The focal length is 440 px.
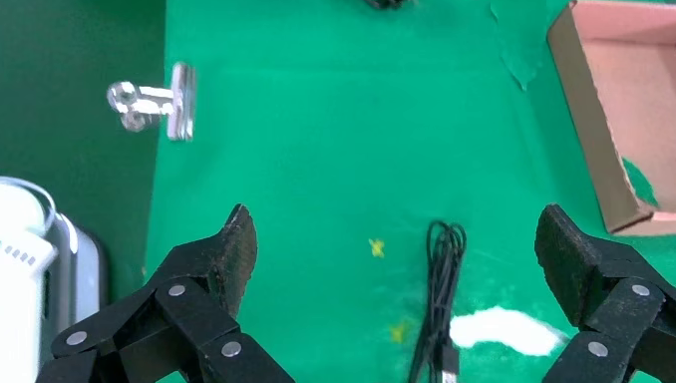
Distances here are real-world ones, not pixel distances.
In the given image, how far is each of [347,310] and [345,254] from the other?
44mm

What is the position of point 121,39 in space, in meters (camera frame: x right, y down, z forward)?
(-0.208, -0.146, 0.429)

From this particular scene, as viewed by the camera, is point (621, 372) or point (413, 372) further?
point (413, 372)

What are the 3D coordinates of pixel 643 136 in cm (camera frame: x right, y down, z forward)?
(32.1, -5.8, 43.3)

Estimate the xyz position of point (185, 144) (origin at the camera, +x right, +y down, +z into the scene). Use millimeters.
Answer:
(-129, -40, 380)

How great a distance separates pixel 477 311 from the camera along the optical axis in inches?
13.65

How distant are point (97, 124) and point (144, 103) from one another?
0.159ft

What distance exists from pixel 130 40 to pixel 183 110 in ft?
0.366

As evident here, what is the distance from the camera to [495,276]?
359 mm

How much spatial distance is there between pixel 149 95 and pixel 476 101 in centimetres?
30.5

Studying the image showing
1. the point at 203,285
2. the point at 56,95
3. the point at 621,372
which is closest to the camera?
the point at 621,372

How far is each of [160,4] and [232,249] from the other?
403 millimetres

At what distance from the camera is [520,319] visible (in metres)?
0.347

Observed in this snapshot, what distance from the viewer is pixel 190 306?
0.095m

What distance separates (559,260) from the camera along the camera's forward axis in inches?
4.98

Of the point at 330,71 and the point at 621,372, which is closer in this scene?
the point at 621,372

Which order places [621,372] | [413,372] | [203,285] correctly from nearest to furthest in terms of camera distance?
[621,372]
[203,285]
[413,372]

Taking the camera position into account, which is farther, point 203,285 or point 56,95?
point 56,95

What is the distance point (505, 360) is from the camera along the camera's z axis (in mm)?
334

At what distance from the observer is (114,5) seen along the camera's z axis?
0.445 m

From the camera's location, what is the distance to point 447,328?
0.332m

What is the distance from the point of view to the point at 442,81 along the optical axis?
0.432 m

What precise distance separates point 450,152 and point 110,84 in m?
0.319
